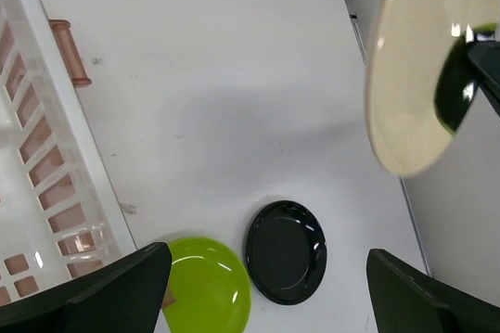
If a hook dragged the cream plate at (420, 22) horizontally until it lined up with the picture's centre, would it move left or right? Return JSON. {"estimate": "left"}
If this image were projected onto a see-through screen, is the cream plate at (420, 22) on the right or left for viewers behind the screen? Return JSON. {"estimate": "left"}
